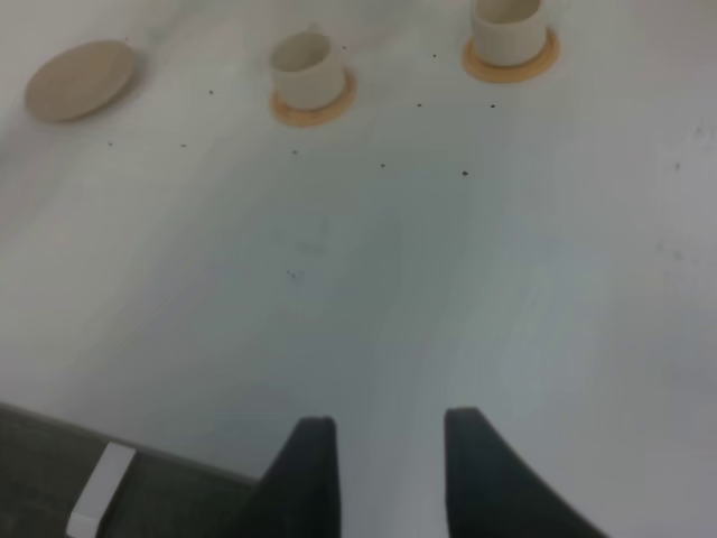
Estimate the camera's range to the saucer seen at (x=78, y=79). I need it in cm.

About 50.3cm

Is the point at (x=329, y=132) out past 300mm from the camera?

Yep

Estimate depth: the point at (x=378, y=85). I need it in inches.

About 16.7in

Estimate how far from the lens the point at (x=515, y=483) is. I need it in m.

About 0.089m

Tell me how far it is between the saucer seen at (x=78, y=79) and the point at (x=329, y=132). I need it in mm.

About 220mm

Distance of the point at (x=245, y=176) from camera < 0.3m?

Nope

